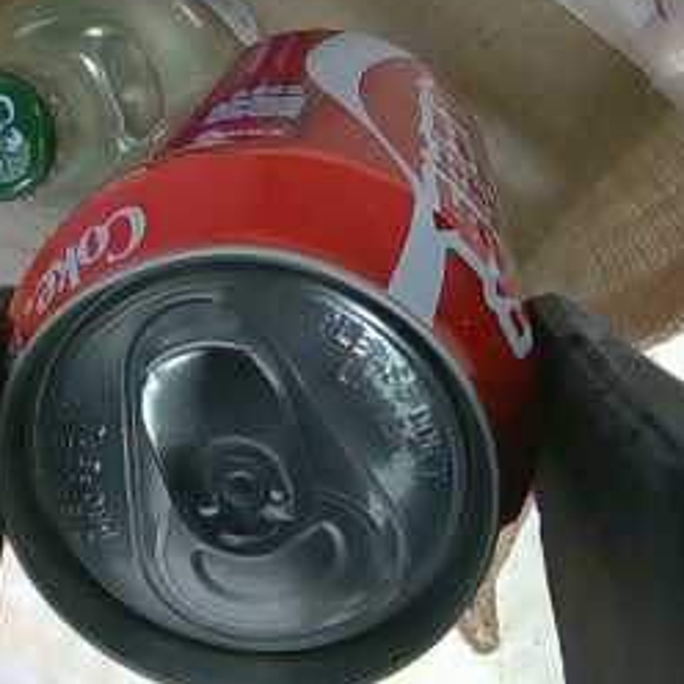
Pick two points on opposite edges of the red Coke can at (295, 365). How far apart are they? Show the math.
Actual size ~ 5.8 cm
Edges: (15, 365), (533, 365)
Size in the image = 533 - 15 = 518 px
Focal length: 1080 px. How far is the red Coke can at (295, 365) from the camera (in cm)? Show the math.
Depth = focal length * actual size / size in the image = 1080 * 5.8 / 518 = 12.1 cm
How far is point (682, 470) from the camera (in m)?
0.087
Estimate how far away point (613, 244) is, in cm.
26.5
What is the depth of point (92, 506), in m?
0.121
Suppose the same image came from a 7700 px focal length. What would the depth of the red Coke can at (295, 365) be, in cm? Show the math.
Depth = focal length * actual size / size in the image = 7700 * 5.8 / 518 = 86.2 cm
